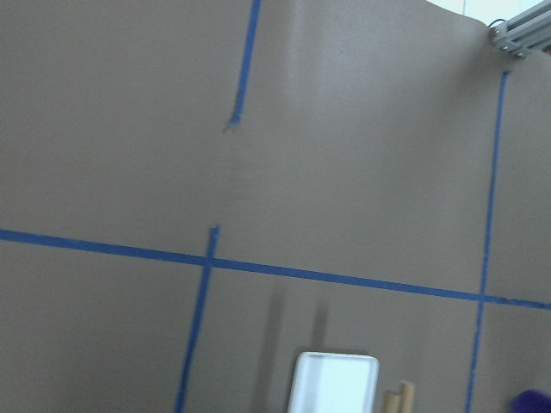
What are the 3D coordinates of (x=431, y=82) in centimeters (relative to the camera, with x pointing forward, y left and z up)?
(58.3, -22.7, 18.5)

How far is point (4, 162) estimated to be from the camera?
362mm

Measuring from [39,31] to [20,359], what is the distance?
0.306m

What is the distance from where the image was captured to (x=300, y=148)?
494 millimetres

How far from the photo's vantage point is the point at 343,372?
515 millimetres

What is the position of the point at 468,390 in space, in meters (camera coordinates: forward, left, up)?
(0.638, -0.308, -0.290)

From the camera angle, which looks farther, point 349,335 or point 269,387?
point 349,335

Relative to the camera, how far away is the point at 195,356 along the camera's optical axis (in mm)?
442

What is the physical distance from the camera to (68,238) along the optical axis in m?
0.385

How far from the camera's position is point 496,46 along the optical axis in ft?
2.074

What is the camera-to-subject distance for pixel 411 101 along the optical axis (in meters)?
0.568

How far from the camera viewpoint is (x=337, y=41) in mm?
512

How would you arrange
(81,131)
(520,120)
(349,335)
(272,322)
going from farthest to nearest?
(520,120)
(349,335)
(272,322)
(81,131)

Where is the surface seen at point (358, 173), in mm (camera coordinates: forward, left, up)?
(532, -110, 47)

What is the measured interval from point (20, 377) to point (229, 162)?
0.293 m

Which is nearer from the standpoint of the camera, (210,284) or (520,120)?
(210,284)

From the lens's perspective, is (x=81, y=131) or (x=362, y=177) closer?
(x=81, y=131)

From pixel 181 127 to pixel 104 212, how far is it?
0.118 m

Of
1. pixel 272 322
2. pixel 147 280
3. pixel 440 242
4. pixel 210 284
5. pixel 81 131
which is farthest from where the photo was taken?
pixel 440 242

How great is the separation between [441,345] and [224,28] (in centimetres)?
53.8

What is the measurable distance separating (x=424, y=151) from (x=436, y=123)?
48mm

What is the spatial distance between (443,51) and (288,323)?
45.2cm

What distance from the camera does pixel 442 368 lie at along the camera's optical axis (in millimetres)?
611
